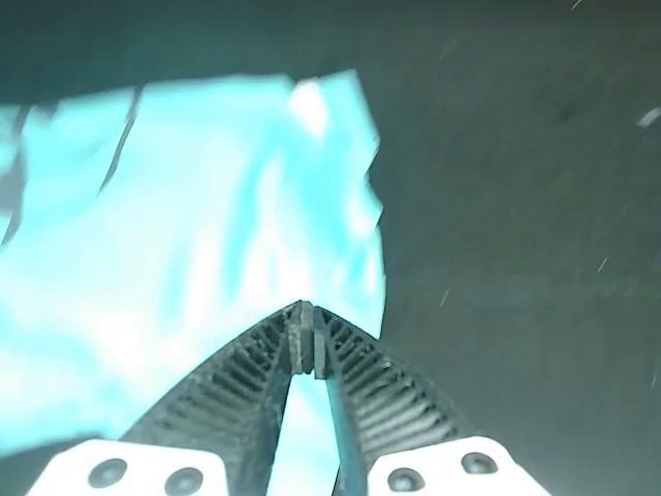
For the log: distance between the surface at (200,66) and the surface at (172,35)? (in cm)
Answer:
The segment joining the surface at (200,66) and the surface at (172,35) has a length of 2.0cm.
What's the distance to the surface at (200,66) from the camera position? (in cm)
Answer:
The surface at (200,66) appears at a camera distance of 24.1cm.
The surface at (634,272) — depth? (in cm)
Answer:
The surface at (634,272) lies at roughly 26.5cm from the camera.
